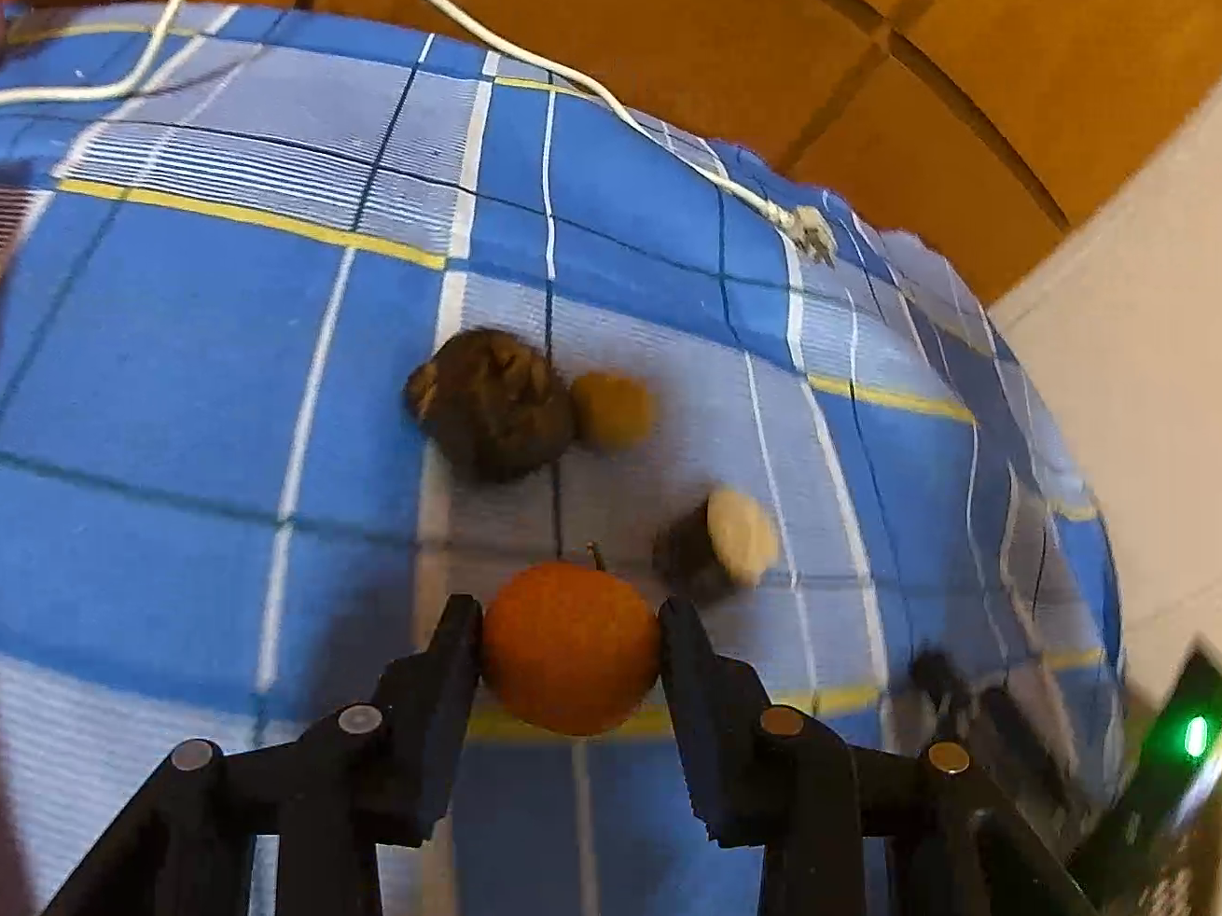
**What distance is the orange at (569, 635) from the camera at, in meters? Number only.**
0.095

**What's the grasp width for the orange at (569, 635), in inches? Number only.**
1.3

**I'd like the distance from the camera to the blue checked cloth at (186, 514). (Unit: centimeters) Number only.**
12.1

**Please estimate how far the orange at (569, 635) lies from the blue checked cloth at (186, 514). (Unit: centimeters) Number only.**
10.1

